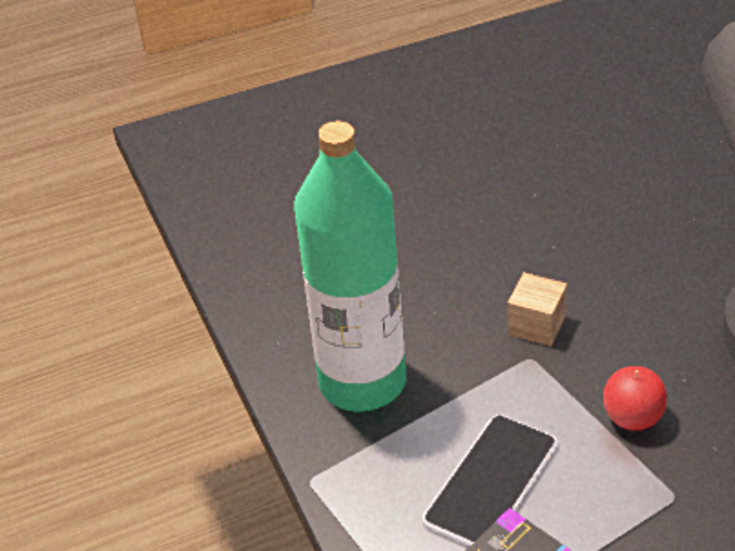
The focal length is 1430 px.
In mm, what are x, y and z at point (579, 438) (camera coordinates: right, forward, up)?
(203, 1366, -157)

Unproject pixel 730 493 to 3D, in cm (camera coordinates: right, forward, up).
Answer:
(33.5, 130.7, -20.2)

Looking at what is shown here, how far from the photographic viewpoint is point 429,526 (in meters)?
1.298

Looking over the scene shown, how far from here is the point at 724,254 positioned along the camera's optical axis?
154.1cm

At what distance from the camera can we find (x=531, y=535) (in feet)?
3.933

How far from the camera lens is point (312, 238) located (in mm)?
1274

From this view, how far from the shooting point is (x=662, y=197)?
161.7 centimetres

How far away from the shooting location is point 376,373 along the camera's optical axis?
138.5cm

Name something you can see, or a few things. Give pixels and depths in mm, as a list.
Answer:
- cube (537, 309): 1435 mm
- phone (489, 478): 1329 mm

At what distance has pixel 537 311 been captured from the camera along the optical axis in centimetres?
143.5

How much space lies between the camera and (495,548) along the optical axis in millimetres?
1193
